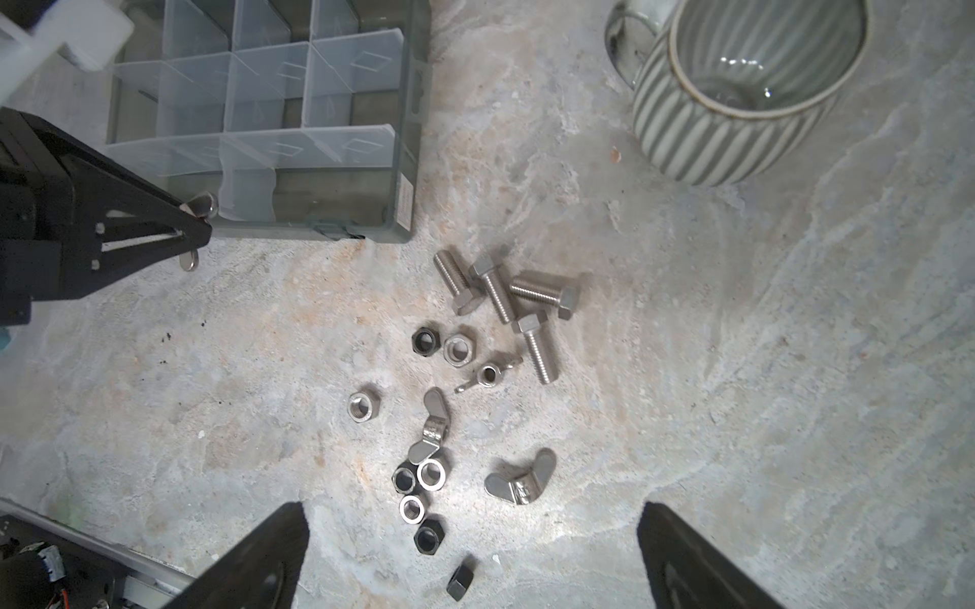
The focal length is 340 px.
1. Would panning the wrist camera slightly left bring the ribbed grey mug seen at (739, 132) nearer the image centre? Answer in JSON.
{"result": "no"}
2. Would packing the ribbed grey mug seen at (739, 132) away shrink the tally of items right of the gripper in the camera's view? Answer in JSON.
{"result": "yes"}
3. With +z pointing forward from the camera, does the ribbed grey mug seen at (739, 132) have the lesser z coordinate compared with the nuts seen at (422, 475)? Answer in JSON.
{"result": "yes"}
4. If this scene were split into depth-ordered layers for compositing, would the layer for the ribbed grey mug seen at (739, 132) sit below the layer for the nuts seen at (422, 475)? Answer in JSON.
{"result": "no"}
